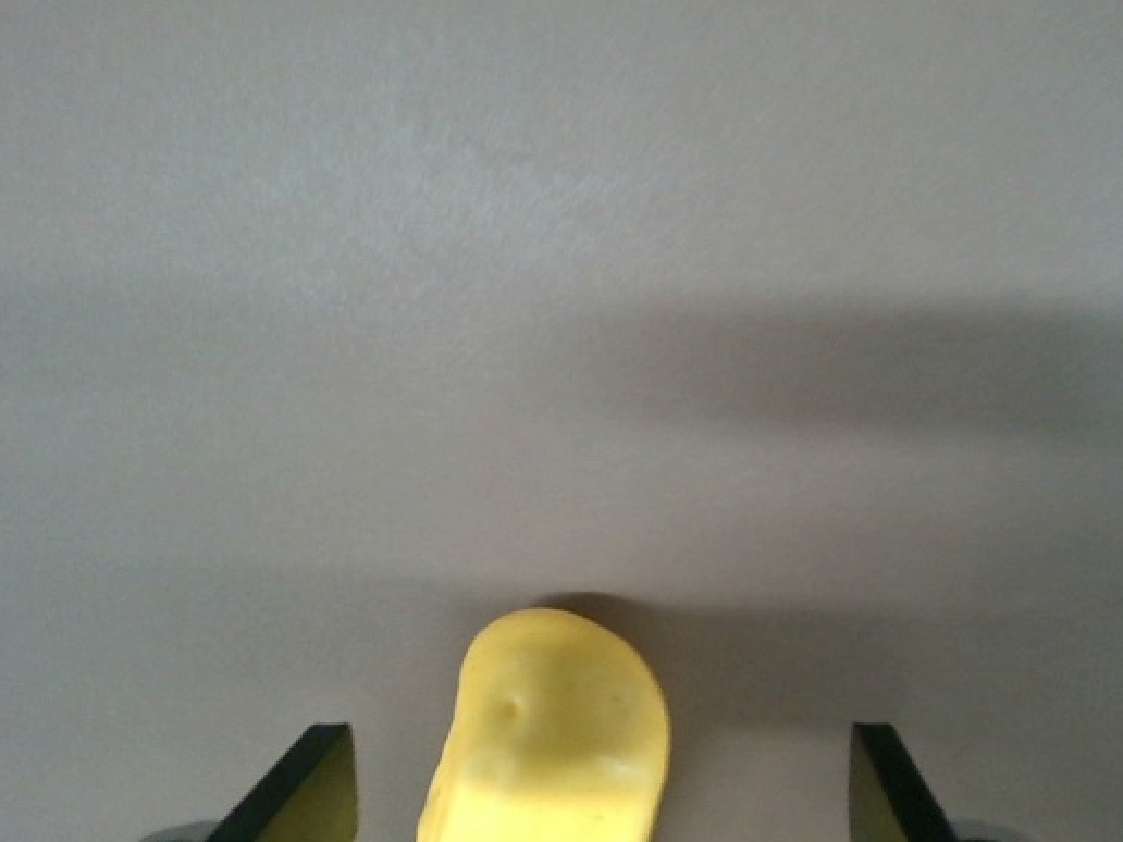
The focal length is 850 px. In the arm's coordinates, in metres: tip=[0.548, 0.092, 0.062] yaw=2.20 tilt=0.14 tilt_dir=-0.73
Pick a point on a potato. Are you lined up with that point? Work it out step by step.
Potato: at (547, 786)
Where the gripper would land: (627, 724)
Error right in the image ≈ -0.016 m
Error up in the image ≈ -0.010 m
Image right, in the arm's axes = (cos(yaw), sin(yaw)) = (cos(2.20), sin(2.20)) = (-0.589, 0.808)
Image up, in the arm's axes = (-sin(yaw), cos(yaw)) = (-0.808, -0.589)
Move = error right × image right + error up × image up = -0.016 × (-0.589, 0.808) + (-0.010) × (-0.808, -0.589) = (0.018, -0.007) m
New position = tip + move = (0.548, 0.092) + (0.018, -0.007) = (0.566, 0.085) m
Length of the move = √(0.018² + (-0.007)²) = 0.019 m
Lined up (within 0.02 m)? 0.019 < 0.02, so yes
